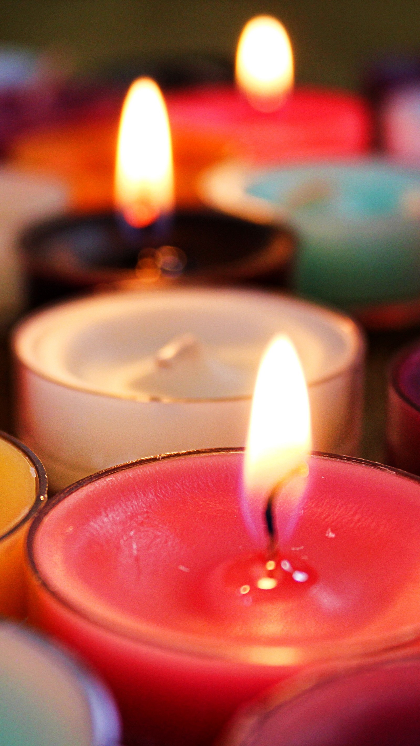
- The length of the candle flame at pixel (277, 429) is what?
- about 1.8cm
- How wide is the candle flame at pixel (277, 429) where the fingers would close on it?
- about 0.6cm
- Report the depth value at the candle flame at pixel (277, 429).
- about 13.4cm
